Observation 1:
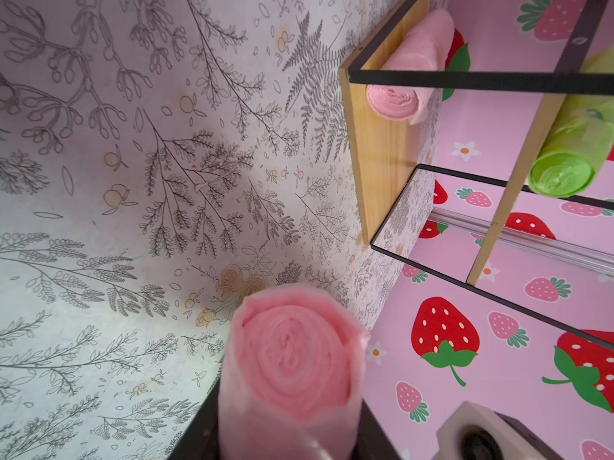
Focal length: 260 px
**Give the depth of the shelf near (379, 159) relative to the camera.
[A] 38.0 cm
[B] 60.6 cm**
[A] 38.0 cm

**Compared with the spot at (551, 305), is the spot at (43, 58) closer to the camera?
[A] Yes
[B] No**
[A] Yes

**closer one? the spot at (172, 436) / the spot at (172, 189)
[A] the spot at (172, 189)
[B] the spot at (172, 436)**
[A] the spot at (172, 189)

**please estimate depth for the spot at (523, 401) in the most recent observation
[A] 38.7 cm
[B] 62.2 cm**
[B] 62.2 cm

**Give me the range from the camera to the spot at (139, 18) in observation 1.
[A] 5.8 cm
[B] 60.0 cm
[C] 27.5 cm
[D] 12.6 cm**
[D] 12.6 cm

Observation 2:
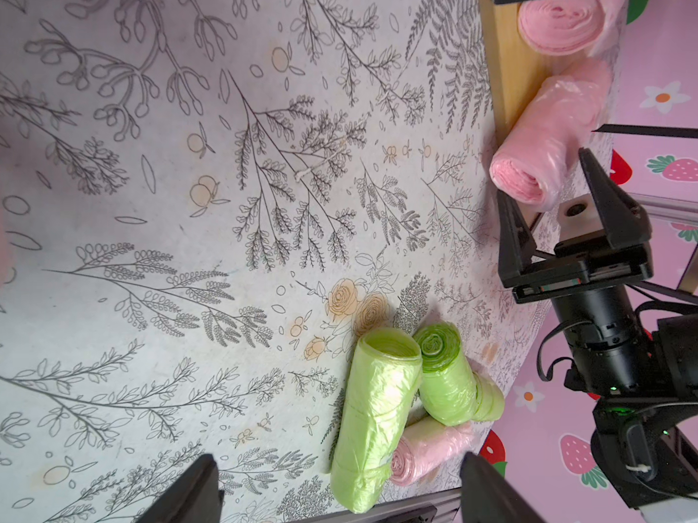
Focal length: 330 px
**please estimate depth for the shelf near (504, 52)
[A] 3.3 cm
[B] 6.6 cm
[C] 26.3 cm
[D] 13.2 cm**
[C] 26.3 cm

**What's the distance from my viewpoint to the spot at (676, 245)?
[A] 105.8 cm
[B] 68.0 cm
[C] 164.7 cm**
[B] 68.0 cm

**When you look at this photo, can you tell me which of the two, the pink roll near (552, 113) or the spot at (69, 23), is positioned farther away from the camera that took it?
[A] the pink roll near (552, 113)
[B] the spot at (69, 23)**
[A] the pink roll near (552, 113)

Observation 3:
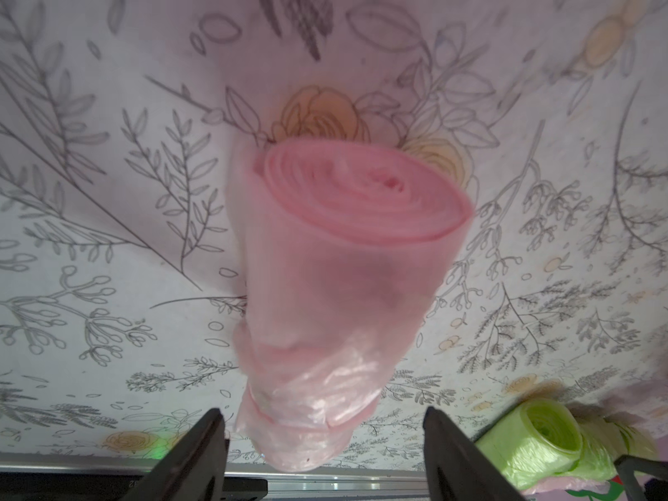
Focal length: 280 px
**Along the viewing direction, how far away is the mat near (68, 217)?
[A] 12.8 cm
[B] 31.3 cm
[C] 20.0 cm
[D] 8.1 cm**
[D] 8.1 cm

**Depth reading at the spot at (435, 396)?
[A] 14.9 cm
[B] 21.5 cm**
[B] 21.5 cm

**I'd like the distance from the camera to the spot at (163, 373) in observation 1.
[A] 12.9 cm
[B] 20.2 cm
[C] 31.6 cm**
[B] 20.2 cm

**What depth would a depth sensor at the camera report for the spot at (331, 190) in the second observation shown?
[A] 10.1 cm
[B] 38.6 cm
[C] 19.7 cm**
[C] 19.7 cm

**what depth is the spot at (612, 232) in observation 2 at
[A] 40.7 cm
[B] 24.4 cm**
[B] 24.4 cm

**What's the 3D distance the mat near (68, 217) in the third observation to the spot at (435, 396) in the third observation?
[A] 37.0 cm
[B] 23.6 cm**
[B] 23.6 cm

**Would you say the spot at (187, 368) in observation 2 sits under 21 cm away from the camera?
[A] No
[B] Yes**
[B] Yes

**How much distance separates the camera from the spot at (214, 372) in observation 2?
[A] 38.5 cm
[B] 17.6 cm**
[B] 17.6 cm

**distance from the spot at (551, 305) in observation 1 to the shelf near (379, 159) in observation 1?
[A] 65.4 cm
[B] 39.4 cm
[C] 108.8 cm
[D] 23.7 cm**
[A] 65.4 cm

